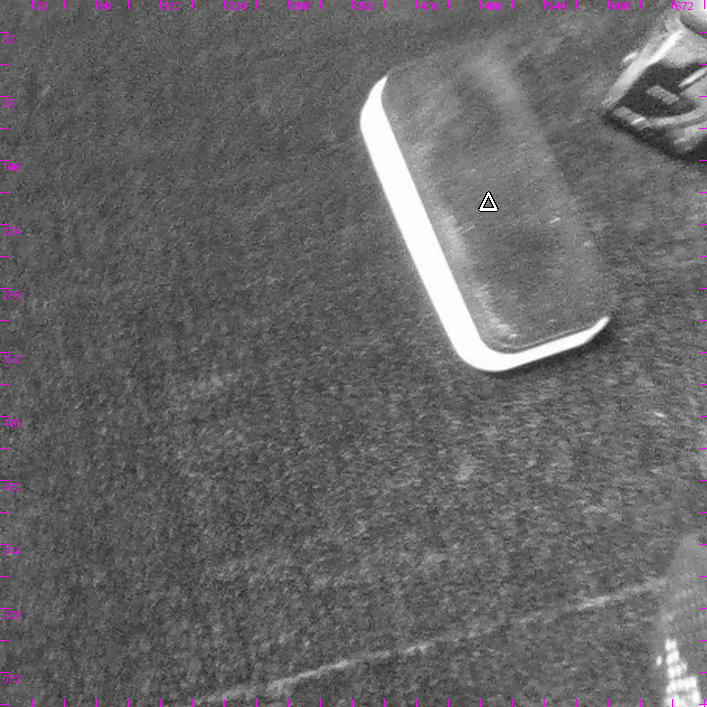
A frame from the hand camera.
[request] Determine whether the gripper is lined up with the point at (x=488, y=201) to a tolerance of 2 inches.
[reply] nope
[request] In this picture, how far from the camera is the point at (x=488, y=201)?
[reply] 14.4 inches
